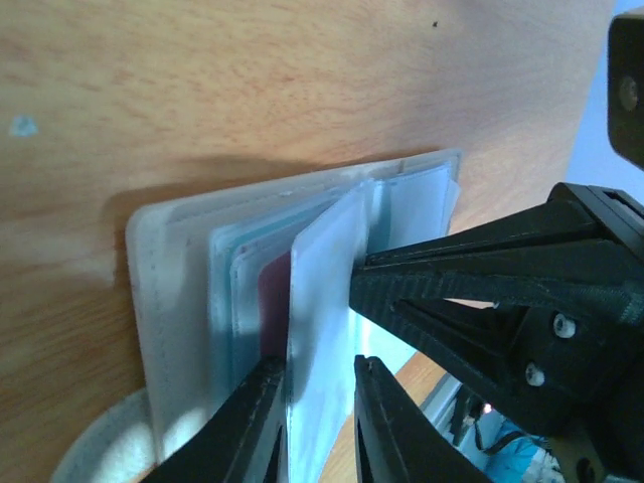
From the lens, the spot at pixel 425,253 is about 13.1 cm away.
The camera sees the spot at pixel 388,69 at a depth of 13.0 cm.
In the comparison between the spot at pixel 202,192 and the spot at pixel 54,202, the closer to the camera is the spot at pixel 54,202.
